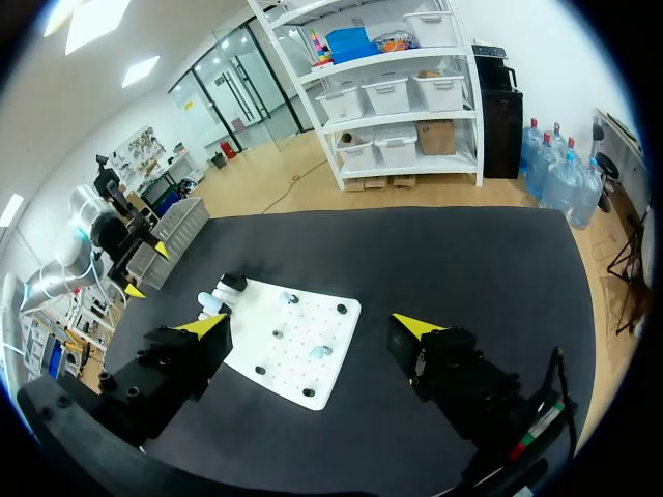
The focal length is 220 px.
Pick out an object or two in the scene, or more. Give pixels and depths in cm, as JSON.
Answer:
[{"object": "board", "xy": [290, 347], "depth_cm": 27.6}]

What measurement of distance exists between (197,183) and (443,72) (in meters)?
4.583

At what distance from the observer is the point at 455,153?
51.92 inches

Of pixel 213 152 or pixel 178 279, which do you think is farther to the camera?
pixel 213 152

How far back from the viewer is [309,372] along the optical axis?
242 millimetres

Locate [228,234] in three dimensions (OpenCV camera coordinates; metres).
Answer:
(-0.239, -0.018, 0.552)

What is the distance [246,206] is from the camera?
234.5 cm

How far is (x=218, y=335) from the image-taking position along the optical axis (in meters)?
0.087

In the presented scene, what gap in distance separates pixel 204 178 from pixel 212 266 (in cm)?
439.0

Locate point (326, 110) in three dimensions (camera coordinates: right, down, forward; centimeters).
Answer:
(6.1, -91.3, 133.0)

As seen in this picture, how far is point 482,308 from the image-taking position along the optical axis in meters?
0.208

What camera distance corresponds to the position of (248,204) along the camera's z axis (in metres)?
2.358

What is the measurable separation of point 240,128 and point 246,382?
14.789 ft

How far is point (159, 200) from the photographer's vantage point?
3170 millimetres

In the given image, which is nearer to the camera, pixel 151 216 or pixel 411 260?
pixel 411 260

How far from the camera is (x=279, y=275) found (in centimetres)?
38.3

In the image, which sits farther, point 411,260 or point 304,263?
point 304,263

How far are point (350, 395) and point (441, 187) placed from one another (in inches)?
62.41
